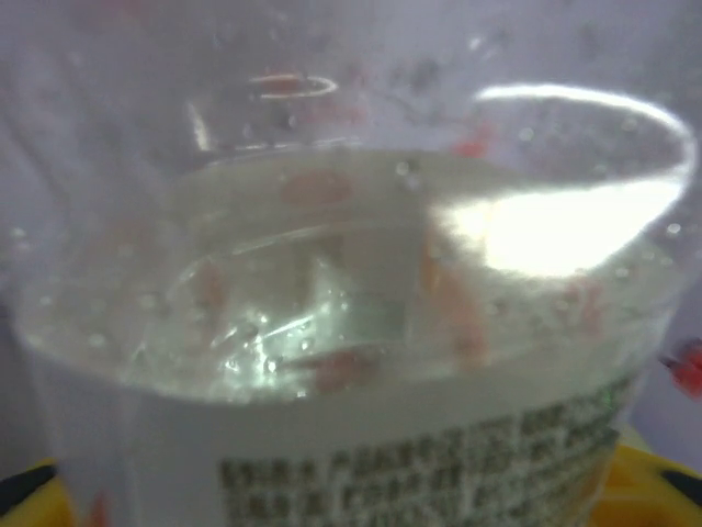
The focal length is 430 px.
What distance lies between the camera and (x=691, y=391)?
0.668 metres

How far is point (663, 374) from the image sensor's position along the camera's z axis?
69.7cm

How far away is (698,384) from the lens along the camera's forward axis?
2.164 ft

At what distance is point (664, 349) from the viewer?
2.271ft

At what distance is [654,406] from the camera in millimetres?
712

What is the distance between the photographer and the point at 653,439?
71.9 cm
